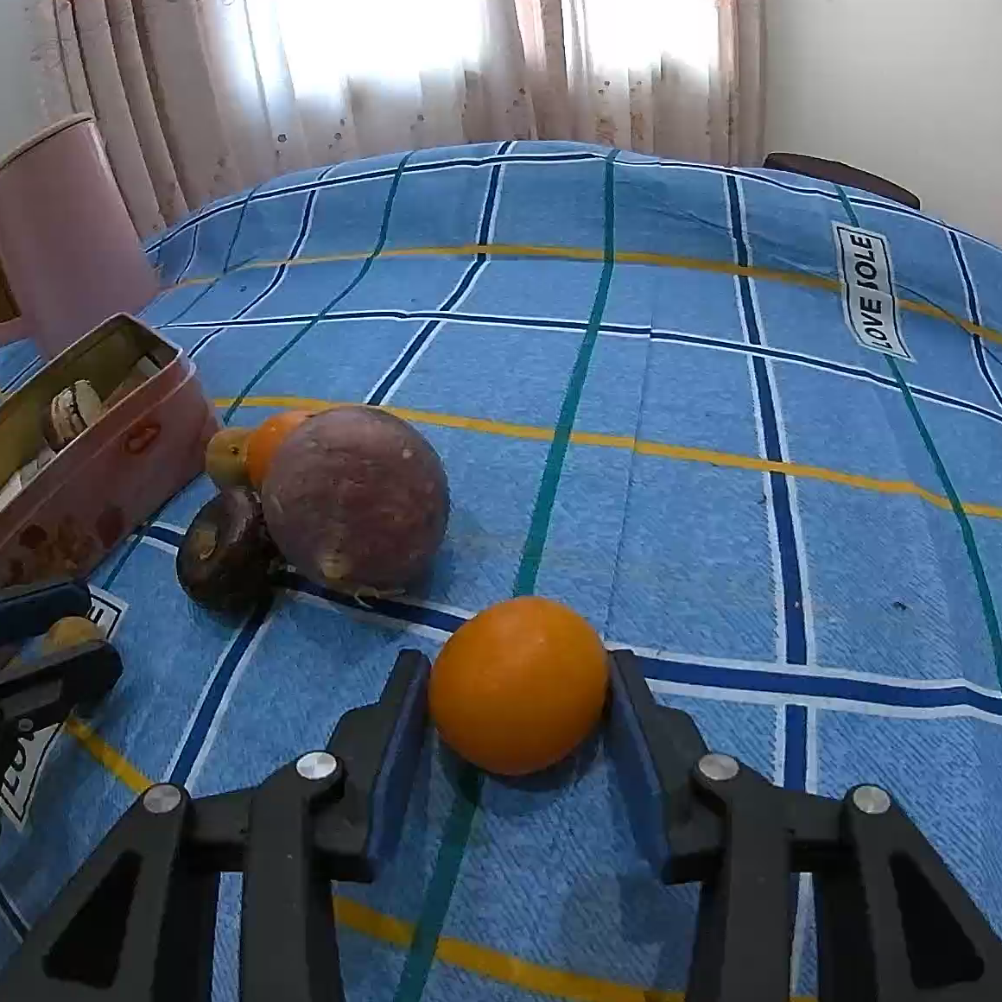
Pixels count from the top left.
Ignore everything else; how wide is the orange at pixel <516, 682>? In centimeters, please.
3.8cm
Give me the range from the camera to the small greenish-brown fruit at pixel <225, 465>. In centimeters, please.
16.9cm
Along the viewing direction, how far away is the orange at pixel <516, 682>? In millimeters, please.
97mm
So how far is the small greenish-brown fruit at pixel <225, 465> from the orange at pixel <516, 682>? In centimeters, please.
13.7cm
